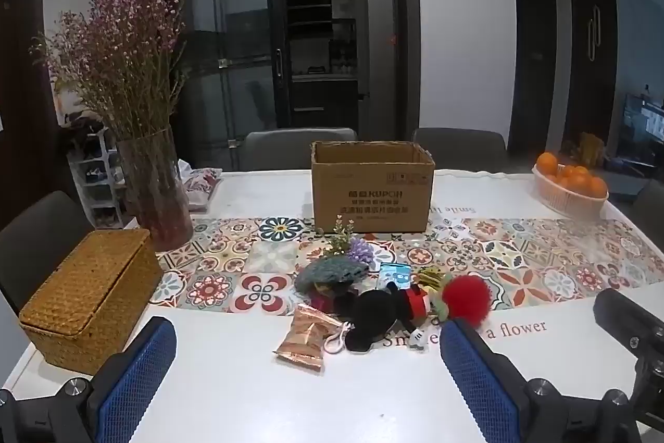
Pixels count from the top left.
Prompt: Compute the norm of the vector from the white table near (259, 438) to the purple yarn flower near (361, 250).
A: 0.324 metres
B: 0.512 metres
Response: A

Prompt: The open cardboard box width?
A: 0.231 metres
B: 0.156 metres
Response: A

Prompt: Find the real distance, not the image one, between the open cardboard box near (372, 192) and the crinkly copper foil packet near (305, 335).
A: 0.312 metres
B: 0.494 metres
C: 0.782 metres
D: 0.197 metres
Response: A

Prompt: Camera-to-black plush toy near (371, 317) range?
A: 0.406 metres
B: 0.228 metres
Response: A

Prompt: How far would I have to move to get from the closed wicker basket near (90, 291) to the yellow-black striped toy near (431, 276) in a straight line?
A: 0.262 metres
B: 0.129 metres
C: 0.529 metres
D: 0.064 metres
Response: C

